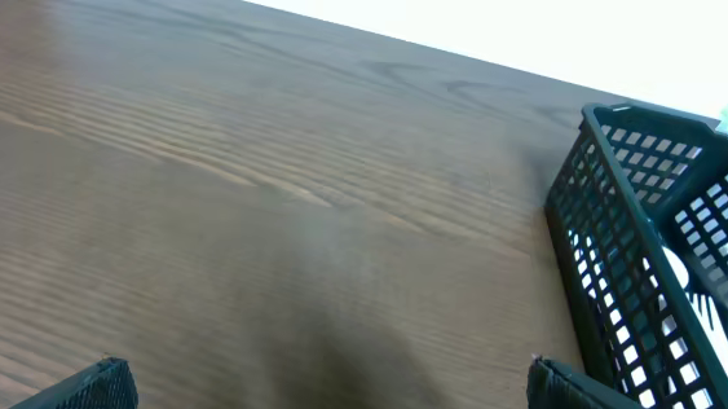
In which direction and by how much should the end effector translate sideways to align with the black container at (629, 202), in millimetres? 175 millimetres right
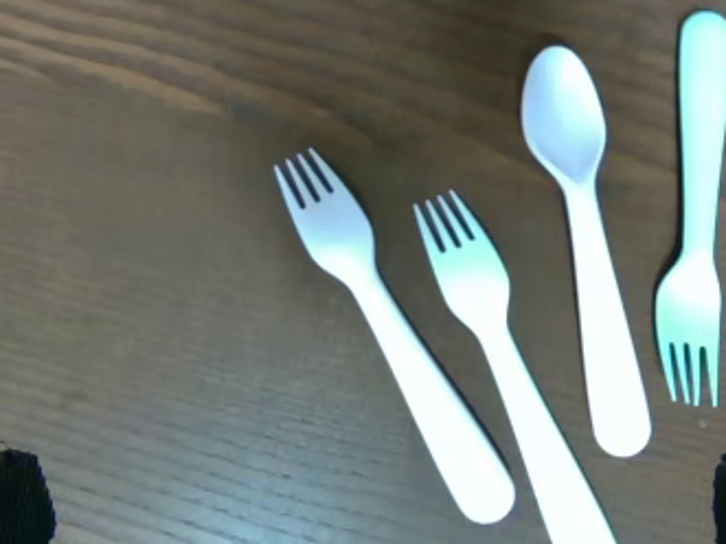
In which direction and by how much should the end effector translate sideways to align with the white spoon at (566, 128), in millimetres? 79 millimetres right
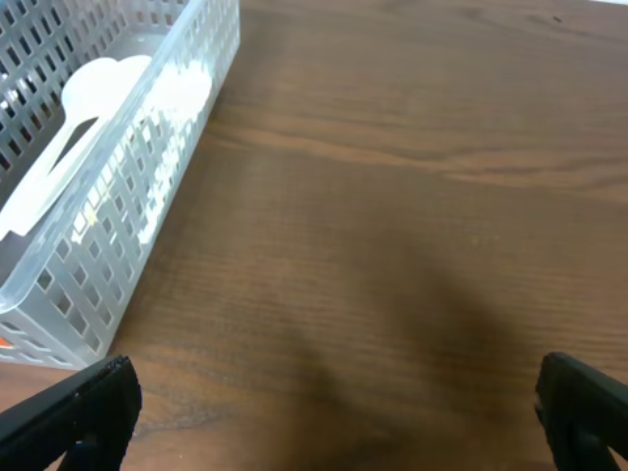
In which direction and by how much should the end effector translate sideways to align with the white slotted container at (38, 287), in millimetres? 95 millimetres left
